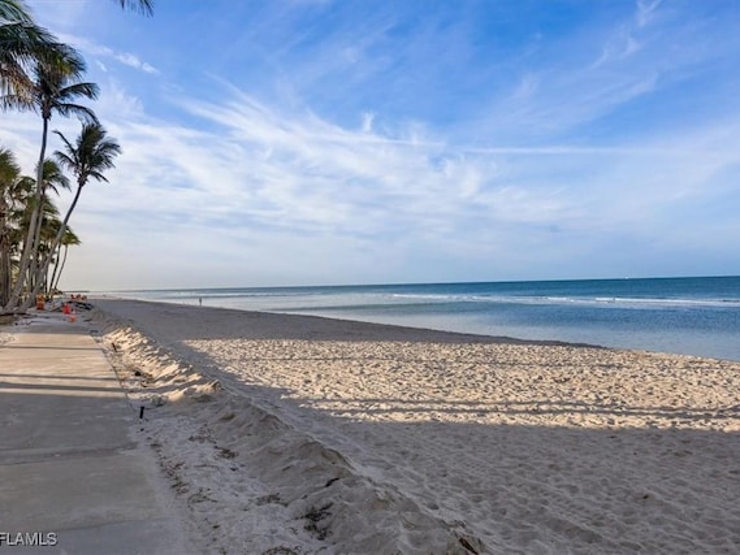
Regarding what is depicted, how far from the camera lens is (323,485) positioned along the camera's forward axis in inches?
138

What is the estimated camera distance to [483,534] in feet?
10.2

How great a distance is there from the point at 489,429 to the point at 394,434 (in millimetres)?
1077

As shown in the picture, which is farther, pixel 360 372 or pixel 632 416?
pixel 360 372

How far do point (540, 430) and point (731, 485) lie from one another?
73.5 inches

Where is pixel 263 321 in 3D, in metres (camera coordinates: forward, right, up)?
(25.15, -5.01, -2.09)

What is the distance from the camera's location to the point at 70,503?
3.17 meters

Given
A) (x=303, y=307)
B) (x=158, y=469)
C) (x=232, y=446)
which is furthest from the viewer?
(x=303, y=307)

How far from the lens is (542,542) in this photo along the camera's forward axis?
10.0ft

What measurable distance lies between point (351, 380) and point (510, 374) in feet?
9.35

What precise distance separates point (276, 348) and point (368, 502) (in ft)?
34.4

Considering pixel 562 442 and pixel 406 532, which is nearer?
pixel 406 532

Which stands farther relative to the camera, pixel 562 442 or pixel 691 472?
pixel 562 442

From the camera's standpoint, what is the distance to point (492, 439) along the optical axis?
5271 millimetres

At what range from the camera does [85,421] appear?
5.09 m

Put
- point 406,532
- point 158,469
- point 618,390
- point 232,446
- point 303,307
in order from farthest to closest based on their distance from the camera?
point 303,307
point 618,390
point 232,446
point 158,469
point 406,532

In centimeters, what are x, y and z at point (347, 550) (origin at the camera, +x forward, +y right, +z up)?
(277, -11, -142)

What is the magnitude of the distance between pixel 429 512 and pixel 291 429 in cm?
189

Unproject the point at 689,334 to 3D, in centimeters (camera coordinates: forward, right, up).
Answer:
(1979, 1210, -217)

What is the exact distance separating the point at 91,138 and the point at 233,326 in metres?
12.5

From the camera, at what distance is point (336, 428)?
560 centimetres

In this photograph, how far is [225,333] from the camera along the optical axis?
1801cm

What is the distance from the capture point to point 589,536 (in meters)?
3.17
